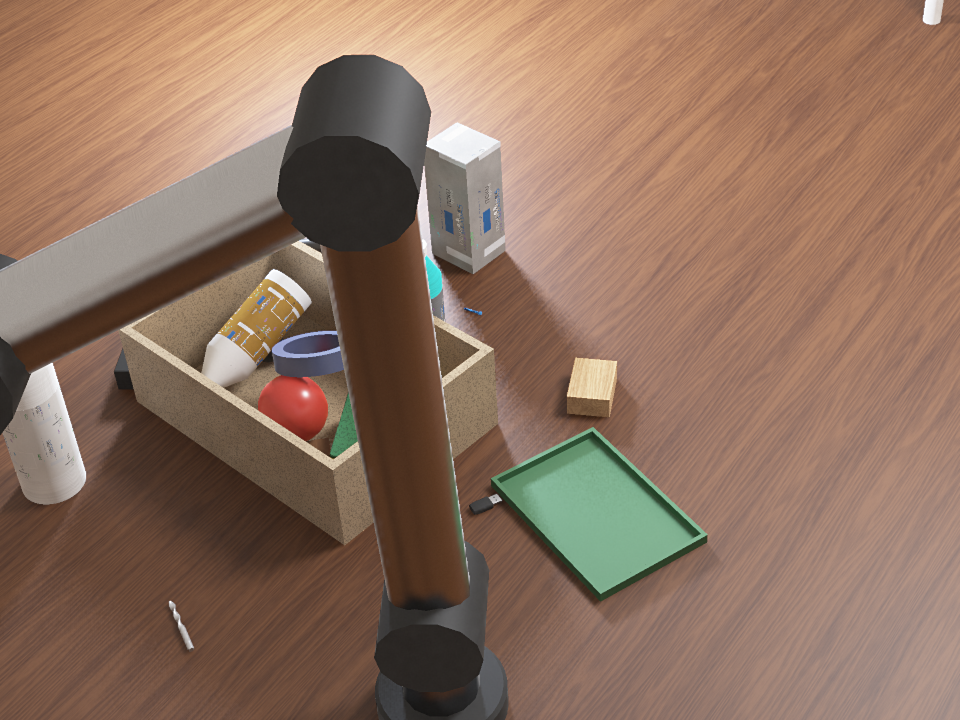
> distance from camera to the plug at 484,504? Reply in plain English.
By my estimate, the plug at 484,504 is 1.79 m from the camera.
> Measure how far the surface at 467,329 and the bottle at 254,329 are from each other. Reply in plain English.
Measured point to point, the surface at 467,329 and the bottle at 254,329 are 0.29 m apart.
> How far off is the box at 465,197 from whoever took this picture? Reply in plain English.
The box at 465,197 appears at a camera distance of 2.05 m.
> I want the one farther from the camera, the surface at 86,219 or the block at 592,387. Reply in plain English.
Out of the surface at 86,219 and the block at 592,387, the one further from the camera is the surface at 86,219.
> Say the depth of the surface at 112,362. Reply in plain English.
The surface at 112,362 sits 2.03 m from the camera.
